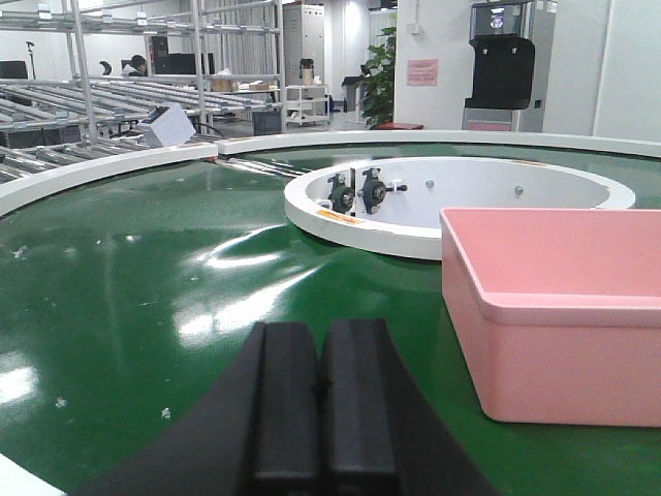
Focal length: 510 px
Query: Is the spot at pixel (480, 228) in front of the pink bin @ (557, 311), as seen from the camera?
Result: No.
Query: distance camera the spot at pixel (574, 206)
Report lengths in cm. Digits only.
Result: 95.8
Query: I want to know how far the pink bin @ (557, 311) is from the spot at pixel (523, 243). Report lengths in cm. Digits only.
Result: 23.0
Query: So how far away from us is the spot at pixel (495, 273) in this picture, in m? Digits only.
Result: 0.566
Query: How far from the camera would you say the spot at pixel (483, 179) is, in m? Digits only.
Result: 1.142
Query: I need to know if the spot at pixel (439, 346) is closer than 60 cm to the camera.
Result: Yes.
